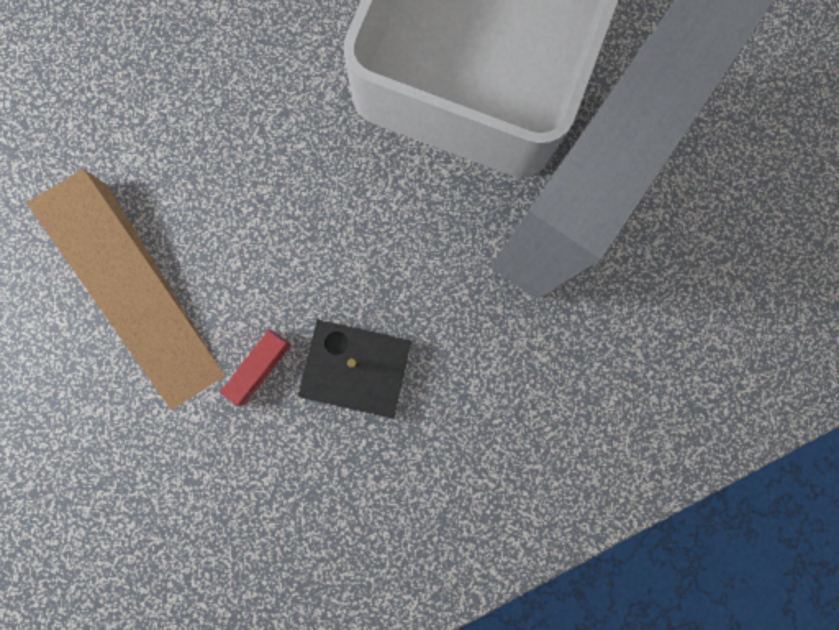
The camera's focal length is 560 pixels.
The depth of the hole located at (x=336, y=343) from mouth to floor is 0.9 cm.
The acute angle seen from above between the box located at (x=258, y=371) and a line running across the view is 53 degrees.
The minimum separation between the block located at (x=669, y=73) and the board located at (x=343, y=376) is 8.0 cm.
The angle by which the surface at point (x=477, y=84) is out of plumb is 90 degrees.
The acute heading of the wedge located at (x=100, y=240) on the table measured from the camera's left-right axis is 57 degrees.
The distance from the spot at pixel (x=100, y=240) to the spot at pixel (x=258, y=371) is 14.5 cm.
